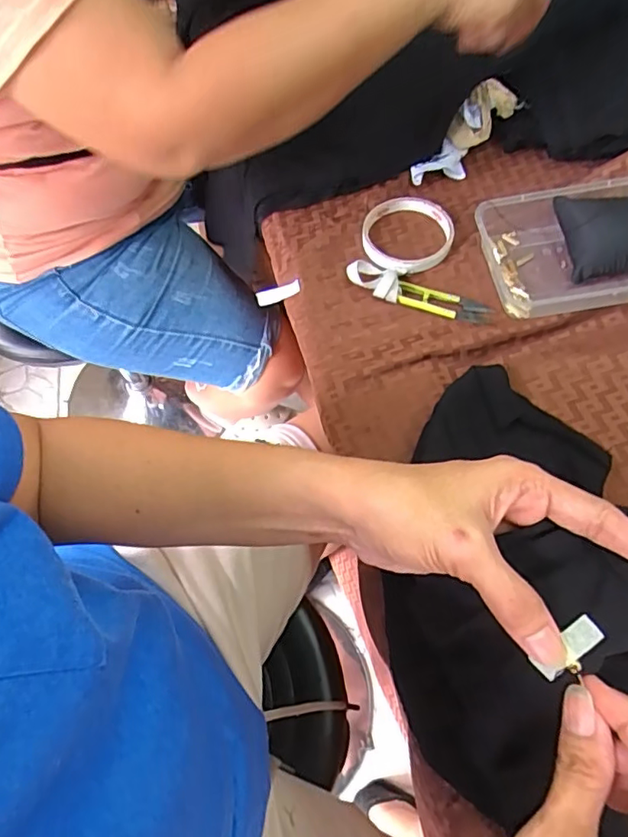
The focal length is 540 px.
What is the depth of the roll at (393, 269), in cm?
50.8
